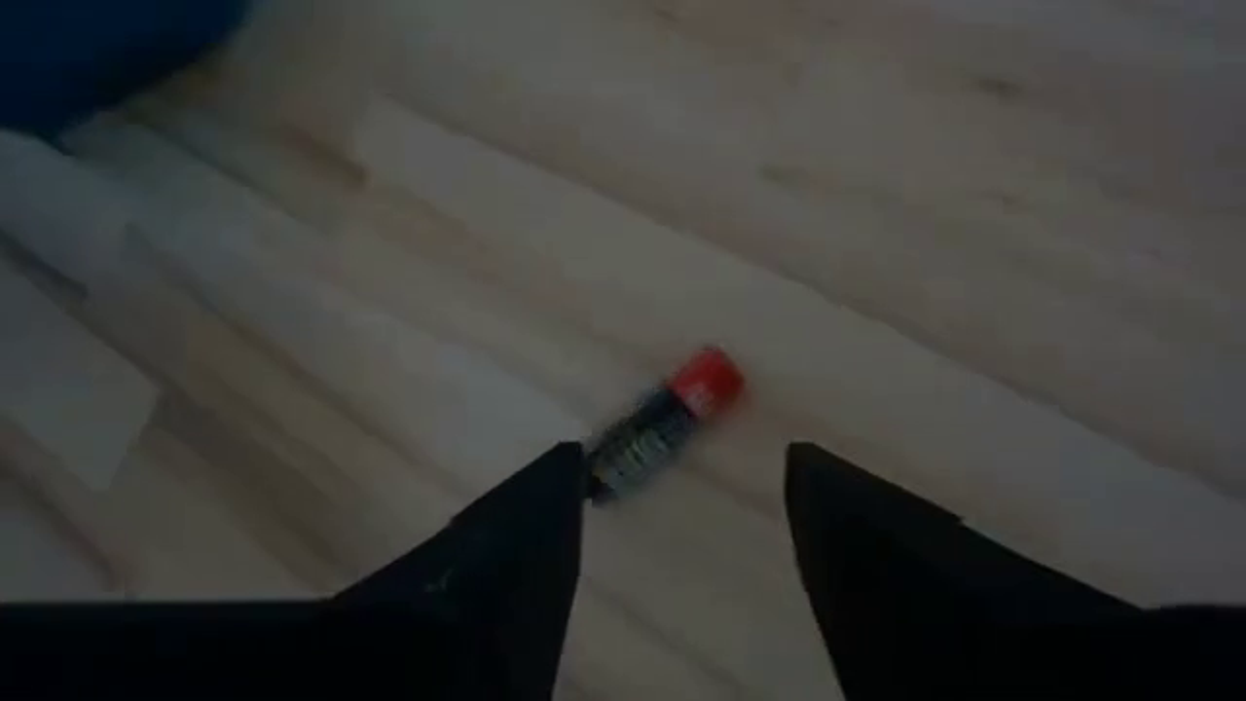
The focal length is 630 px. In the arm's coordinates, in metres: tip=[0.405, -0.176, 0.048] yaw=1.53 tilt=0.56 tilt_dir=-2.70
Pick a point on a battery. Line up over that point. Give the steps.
Battery: at (633, 448)
Spot straight below the gripper: (730, 453)
Gap right in the picture ~ -0.022 m
Gap up in the picture ~ 0.001 m
Picture right, in the arm's axes = (cos(yaw), sin(yaw)) = (cos(1.53), sin(1.53)) = (0.041, 0.999)
Picture up, in the arm's axes = (-sin(yaw), cos(yaw)) = (-0.999, 0.041)
Move = gap right * picture right + gap up * picture up = -0.022 * (0.041, 0.999) + 0.001 * (-0.999, 0.041) = (-0.002, -0.022) m
Target = tip + move = (0.405, -0.176) + (-0.002, -0.022) = (0.403, -0.198) m
Distance to move = sqrt((-0.002)**2 + (-0.022)**2) = 0.022 m
Lined up already (within 0.02 m)? 0.022 >= 0.02, so no
